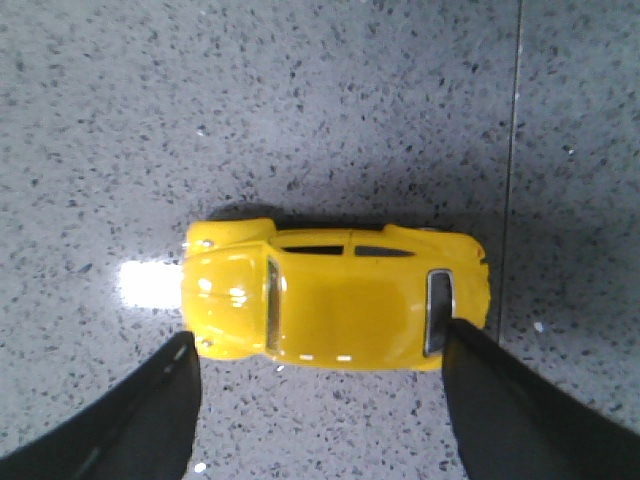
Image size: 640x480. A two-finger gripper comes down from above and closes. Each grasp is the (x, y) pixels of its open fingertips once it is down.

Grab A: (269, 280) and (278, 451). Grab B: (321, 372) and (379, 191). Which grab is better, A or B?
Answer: B

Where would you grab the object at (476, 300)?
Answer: [[332, 197], [333, 374]]

